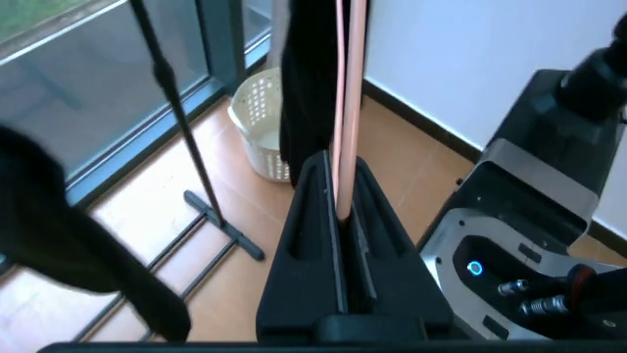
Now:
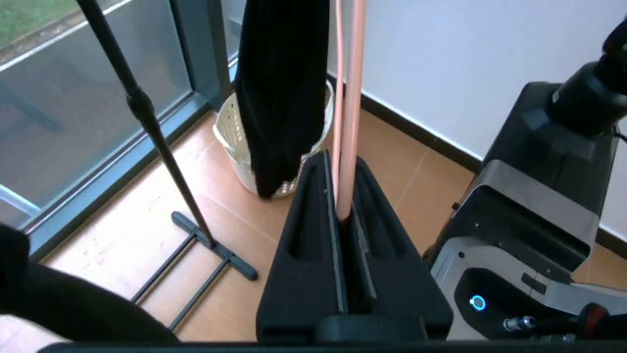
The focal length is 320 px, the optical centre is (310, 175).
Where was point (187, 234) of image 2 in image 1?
[198, 213]
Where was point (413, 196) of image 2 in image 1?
[421, 189]
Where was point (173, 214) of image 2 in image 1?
[186, 192]
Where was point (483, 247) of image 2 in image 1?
[483, 218]
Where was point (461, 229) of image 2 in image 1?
[464, 202]
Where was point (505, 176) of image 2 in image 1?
[509, 154]
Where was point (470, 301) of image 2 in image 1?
[468, 267]
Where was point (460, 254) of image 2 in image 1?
[461, 222]
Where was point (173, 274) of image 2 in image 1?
[183, 250]
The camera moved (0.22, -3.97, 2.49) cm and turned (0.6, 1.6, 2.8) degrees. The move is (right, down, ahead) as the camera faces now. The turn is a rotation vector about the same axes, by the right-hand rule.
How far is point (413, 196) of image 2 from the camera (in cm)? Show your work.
Same point in image 1: (421, 189)
Lens distortion: small
Corrected for the turn = (421, 189) rotated by (-0.6, -1.6, -2.8) degrees = (412, 187)
Disparity in y = 187 - 196 = -9 px, too small to triangulate
Depth: about 133.9 cm
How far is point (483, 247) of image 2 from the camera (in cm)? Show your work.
Same point in image 1: (483, 218)
Lens distortion: small
Corrected for the turn = (483, 218) rotated by (-0.6, -1.6, -2.8) degrees = (474, 213)
Disparity in y = 213 - 247 = -34 px
Pixels from centre = 213 - 175 = 38 px
Depth = (focal length * move down - pixels from centre * move ahead) / disparity = (320 * (-3.97) - 38 * 2.49) / (-34) = (-1270.4 - 94.62) / (-34) = -1365.02 / (-34) = 40.1 cm
